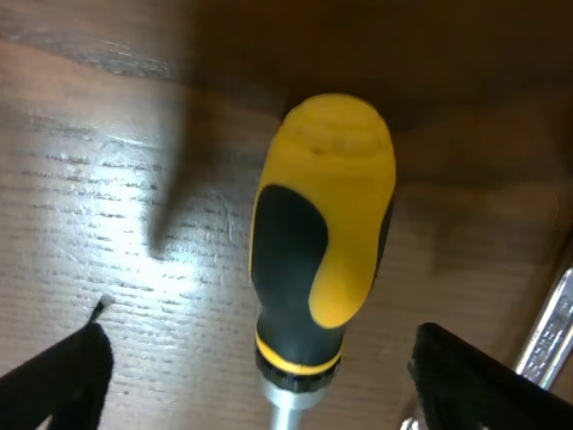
jaw tip to the screwdriver at 322,210 distance	4.4 cm
